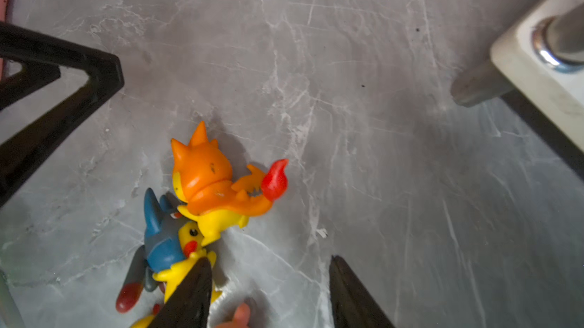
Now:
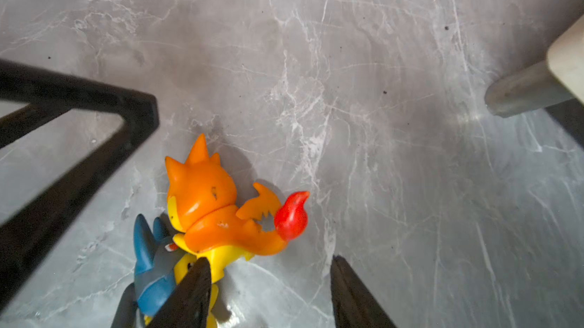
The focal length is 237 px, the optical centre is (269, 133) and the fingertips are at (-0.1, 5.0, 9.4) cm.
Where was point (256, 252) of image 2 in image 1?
[246, 212]
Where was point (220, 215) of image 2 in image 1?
[217, 186]
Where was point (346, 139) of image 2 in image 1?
[329, 127]
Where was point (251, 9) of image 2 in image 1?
[246, 14]
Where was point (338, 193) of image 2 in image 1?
[321, 174]
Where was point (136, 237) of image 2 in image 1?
[146, 206]
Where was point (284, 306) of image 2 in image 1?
[274, 272]
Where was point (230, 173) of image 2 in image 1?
[227, 156]
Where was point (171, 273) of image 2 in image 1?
[176, 235]
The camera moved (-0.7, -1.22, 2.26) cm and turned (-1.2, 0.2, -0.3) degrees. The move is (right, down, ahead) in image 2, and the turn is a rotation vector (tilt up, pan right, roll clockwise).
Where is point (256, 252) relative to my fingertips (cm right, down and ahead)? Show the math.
Match in image 1: (246, 212)
Lens distortion: small
Corrected for the turn = (246, 212) rotated by (1.2, -0.2, 0.3) degrees = (245, 206)
Shift in y = 206 − 252 = -46 px
Pixels from centre = 206 − 133 = 73 px
Depth = (focal length × move down − pixels from centre × move ahead) / shift = (237 × (-1.22) − 73 × 2.26) / (-46) = (-289.14 − 164.98) / (-46) = -454.12 / (-46) = 9.9 cm
Right of the camera ≈ -0.6 cm
Down from the camera ≈ 4.6 cm
Offset = (right, down, depth) − fingertips = (-0.6, 4.6, 9.9) − (-0.1, 5.0, 9.4) = (-0.5, -0.4, 0.5) cm
If I closed now, would that point be between the fingertips? maybe
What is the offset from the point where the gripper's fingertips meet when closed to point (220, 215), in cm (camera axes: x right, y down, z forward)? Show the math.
Match in image 1: (217, 186)
Lens distortion: small
Corrected for the turn = (217, 186) rotated by (1.2, -0.2, 0.3) degrees = (216, 181)
Shift in y = 181 − 215 = -34 px
Pixels from centre = 181 − 133 = 48 px
Depth = (focal length × move down − pixels from centre × move ahead) / shift = (237 × (-1.22) − 48 × 2.26) / (-34) = (-289.14 − 108.48) / (-34) = -397.62 / (-34) = 11.7 cm
Right of the camera ≈ -2.5 cm
Down from the camera ≈ 3.8 cm
Offset = (right, down, depth) − fingertips = (-2.5, 3.8, 11.7) − (-0.1, 5.0, 9.4) = (-2.4, -1.2, 2.3) cm
If I closed now, would that point be between the fingertips? no
